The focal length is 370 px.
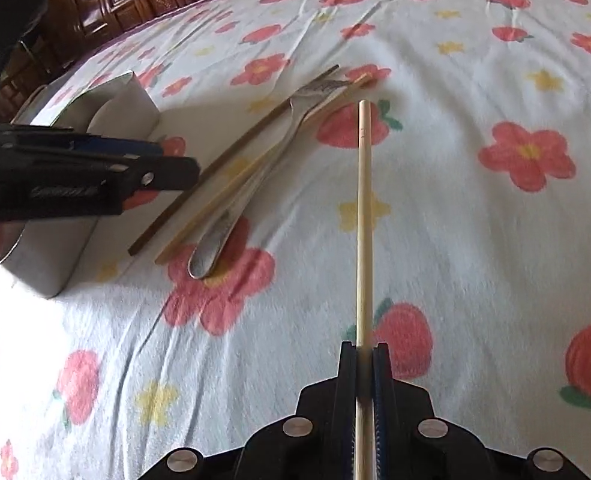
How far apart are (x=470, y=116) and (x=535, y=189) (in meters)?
0.07

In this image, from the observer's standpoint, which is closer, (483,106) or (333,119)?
(483,106)

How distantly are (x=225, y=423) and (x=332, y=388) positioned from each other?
0.08 meters

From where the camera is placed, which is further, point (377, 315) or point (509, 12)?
point (509, 12)

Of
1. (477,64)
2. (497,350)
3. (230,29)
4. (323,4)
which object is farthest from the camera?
(230,29)

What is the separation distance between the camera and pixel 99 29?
4.657 ft

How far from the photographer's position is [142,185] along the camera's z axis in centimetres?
16.9

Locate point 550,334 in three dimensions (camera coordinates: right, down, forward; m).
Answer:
(0.099, 0.037, 0.117)

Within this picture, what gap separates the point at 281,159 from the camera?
22.8 centimetres

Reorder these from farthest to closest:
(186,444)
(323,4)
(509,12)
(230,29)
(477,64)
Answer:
(230,29) → (323,4) → (509,12) → (477,64) → (186,444)

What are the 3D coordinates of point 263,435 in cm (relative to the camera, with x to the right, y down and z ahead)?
(-0.9, 4.4, 7.5)

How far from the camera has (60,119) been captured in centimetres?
33.2

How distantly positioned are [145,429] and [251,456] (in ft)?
0.39

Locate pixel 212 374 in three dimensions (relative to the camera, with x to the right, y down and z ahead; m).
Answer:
(-0.040, 0.061, 0.161)

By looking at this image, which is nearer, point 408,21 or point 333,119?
point 333,119

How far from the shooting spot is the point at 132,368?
0.586 ft

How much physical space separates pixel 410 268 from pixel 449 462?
10.4 cm

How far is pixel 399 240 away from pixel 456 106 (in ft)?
0.36

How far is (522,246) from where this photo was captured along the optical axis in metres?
0.14

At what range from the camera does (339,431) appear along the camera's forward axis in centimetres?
7.8

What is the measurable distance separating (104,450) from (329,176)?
0.648 feet

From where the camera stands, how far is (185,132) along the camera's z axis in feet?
0.97

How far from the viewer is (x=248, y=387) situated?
151 millimetres
